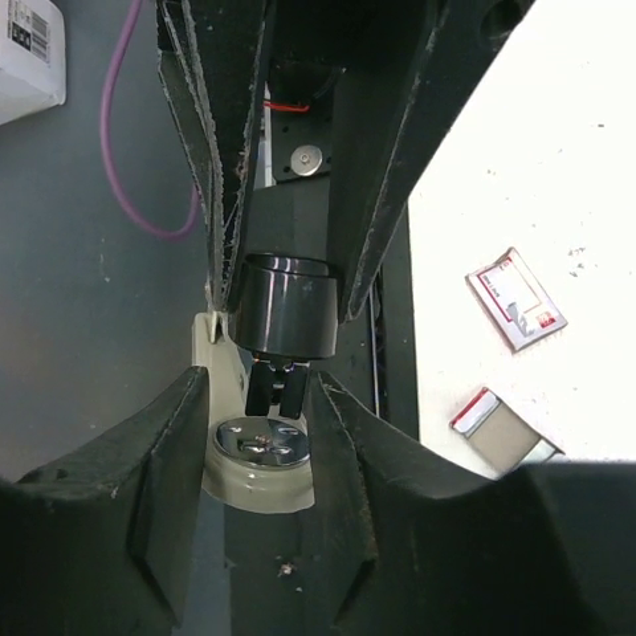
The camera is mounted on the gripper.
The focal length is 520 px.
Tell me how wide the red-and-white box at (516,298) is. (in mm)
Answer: About 39 millimeters across.
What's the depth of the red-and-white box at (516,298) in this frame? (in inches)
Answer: Maybe 14.7 inches.
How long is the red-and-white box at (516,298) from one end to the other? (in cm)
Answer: It's 6.4 centimeters long.
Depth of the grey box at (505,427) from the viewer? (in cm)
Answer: The camera is 37.0 centimeters from the grey box at (505,427).
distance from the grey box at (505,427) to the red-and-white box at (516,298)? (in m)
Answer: It's about 0.092 meters.
